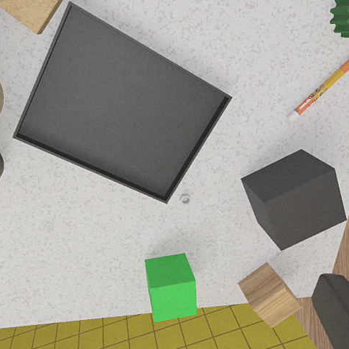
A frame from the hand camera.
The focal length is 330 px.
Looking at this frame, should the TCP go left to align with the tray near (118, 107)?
yes
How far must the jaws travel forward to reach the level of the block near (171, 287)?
14.0 centimetres
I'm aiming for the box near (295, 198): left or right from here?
right
